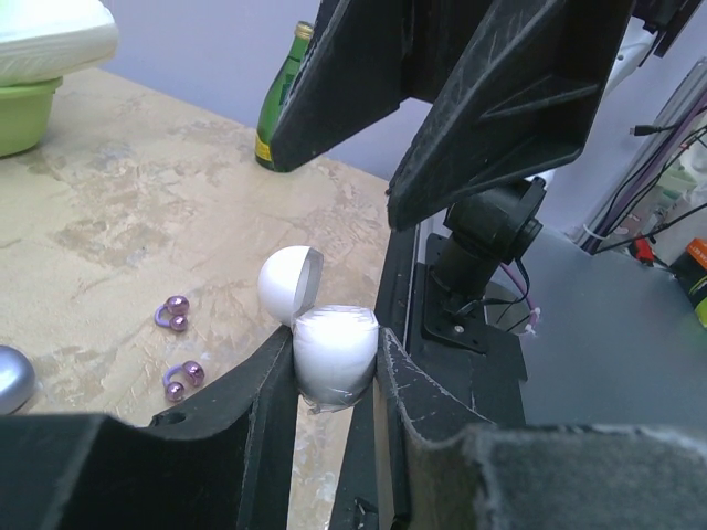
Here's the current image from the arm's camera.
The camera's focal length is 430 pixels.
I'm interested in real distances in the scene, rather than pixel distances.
From the spot at pixel [576, 199] to the spot at pixel [504, 77] it is 26.7 in.
From the spot at pixel [457, 384] to the spot at pixel [621, 421] it is 7.0 in.
The z-distance from the camera to the spot at pixel [504, 77] is 4.6 in.
The spot at pixel [621, 421] appears at a camera distance of 16.5 in.
